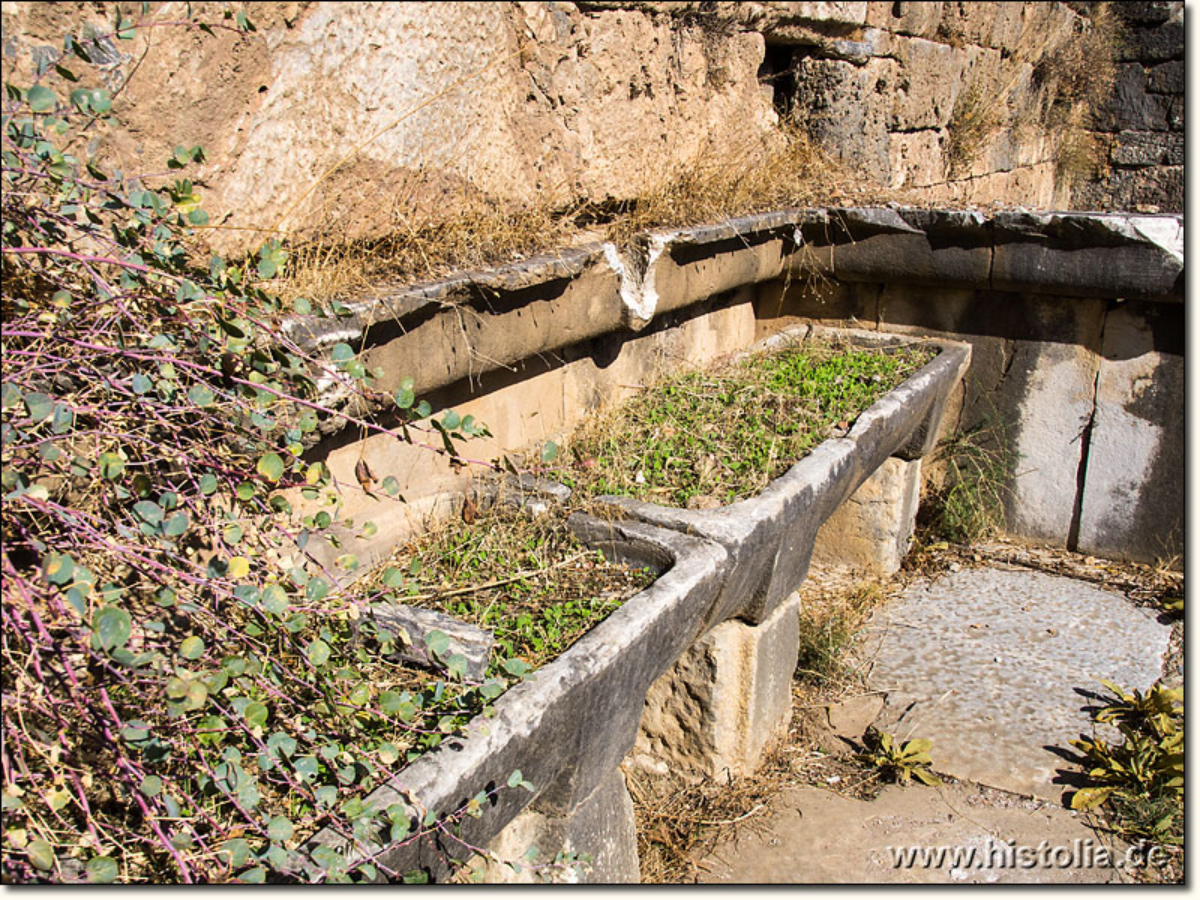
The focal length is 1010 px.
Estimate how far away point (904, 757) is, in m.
3.145
